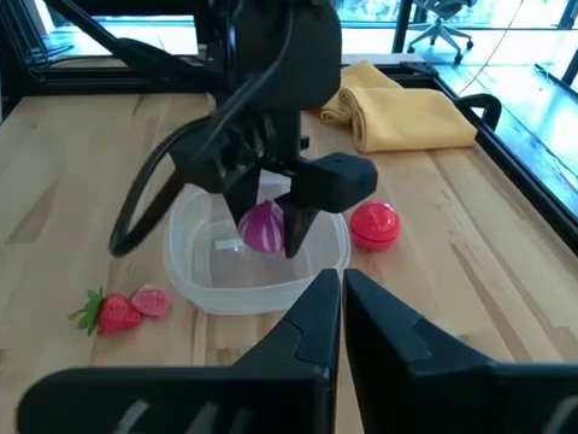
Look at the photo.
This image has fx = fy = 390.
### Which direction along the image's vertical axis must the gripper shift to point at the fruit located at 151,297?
Down

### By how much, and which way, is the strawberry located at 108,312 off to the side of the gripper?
18.1 centimetres to the left

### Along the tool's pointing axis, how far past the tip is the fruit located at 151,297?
Around 21.1 centimetres

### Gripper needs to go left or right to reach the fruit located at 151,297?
Left

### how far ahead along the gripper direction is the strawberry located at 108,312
Around 18.7 centimetres

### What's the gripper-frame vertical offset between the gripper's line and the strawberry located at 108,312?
13.7 centimetres down

